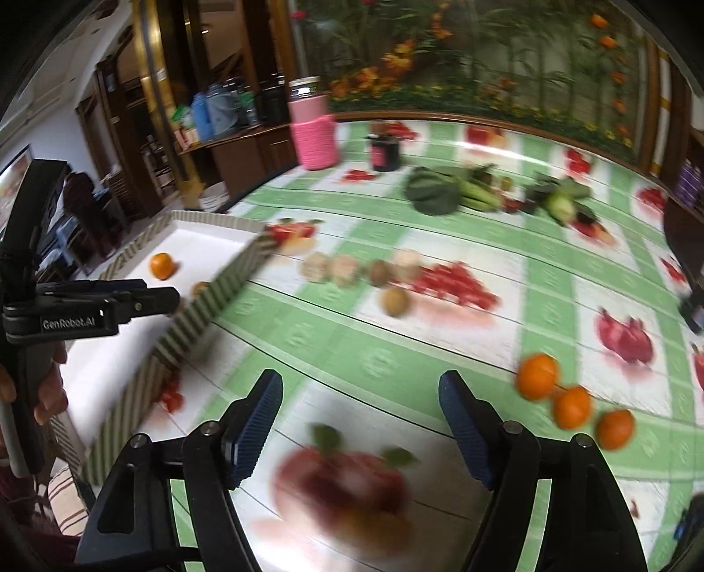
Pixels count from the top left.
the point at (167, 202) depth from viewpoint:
116.6 inches.
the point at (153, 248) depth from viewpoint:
12.9 inches.
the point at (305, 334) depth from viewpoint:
8.4 inches.
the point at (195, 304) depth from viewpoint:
8.1 inches.
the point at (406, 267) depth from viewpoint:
9.0 inches.
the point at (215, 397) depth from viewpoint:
7.0 inches.
